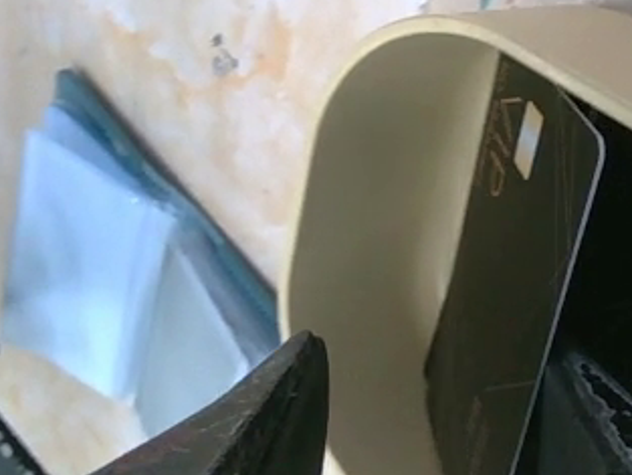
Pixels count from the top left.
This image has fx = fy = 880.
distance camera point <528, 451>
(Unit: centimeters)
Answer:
About 14.9 centimeters
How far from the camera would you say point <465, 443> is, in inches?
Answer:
About 6.5 inches
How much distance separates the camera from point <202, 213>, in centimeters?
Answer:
About 28.4 centimeters
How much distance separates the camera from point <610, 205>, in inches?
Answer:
About 5.0 inches
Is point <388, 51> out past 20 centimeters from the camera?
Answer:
Nope
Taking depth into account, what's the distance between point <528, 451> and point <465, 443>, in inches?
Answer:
About 0.7 inches
